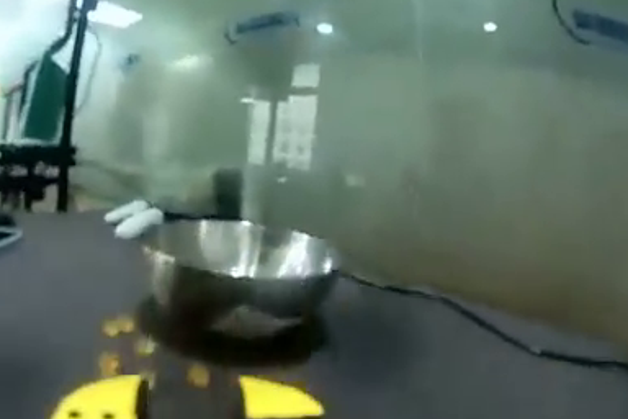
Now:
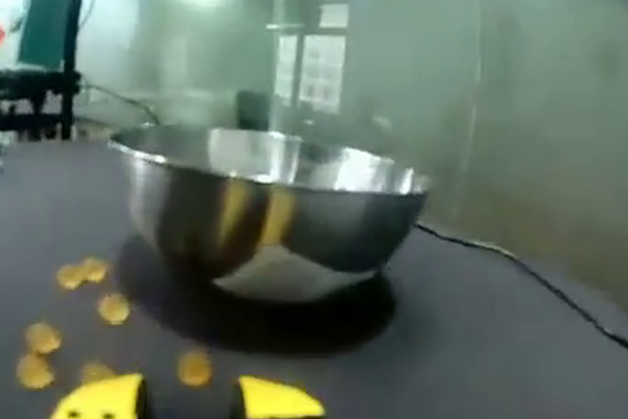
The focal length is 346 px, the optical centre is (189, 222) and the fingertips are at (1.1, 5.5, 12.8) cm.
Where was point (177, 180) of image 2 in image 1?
[181, 273]
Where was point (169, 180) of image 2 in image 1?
[177, 273]
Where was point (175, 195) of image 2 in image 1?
[180, 281]
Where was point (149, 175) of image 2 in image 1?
[165, 270]
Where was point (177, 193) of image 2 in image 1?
[181, 280]
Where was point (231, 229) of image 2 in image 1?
[216, 299]
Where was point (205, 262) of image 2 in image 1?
[201, 312]
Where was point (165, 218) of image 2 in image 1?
[175, 293]
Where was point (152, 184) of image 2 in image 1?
[167, 274]
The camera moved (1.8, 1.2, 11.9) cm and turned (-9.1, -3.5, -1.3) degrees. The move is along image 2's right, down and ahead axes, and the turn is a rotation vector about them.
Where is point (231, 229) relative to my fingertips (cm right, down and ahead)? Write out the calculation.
Match in image 1: (216, 299)
Lens distortion: too large to triangulate
Depth: about 13.3 cm
Right of the camera = (x - centre x) * depth / focal length = (231 - 189) * 13.3 / 346 = 1.6 cm
Down from the camera = (y - centre y) * depth / focal length = (229 - 222) * 13.3 / 346 = 0.3 cm
Offset = (right, down, depth) - fingertips = (1.6, 0.3, 13.3) - (1.1, 5.5, 12.8) = (0.5, -5.2, 0.5) cm
Between the fingers? no
